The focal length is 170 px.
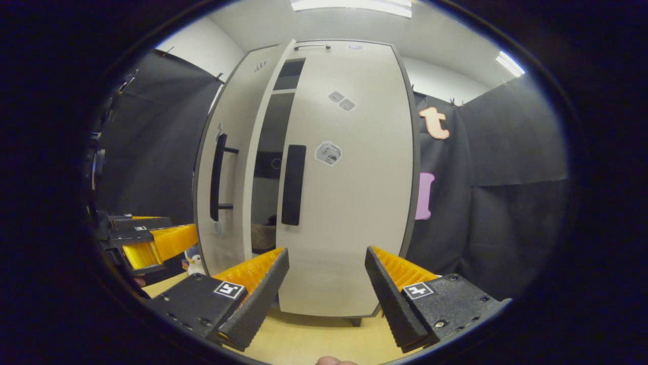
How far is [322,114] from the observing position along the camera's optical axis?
28.2 cm

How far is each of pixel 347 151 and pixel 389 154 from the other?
0.076 meters

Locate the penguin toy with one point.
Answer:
(192, 261)

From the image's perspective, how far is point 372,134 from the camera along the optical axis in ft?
0.895

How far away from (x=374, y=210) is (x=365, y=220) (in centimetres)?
2.6

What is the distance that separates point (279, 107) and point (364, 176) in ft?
1.133

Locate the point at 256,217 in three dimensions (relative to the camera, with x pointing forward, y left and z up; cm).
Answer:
(63.1, 29.3, -15.0)

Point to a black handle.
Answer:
(293, 185)

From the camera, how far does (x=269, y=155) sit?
62.6 centimetres

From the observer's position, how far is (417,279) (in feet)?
0.262

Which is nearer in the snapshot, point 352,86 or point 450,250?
point 352,86

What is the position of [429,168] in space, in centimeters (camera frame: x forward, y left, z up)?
(69.9, -52.5, 10.6)

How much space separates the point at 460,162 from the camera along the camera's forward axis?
65.2 centimetres

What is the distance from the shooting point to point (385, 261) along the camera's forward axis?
117mm

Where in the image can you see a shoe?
[262,236]

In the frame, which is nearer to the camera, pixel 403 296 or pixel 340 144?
pixel 403 296

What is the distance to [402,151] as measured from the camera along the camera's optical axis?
10.54 inches

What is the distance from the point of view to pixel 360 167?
272 millimetres

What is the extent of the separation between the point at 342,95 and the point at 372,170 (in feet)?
0.608

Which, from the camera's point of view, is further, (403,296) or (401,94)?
(401,94)
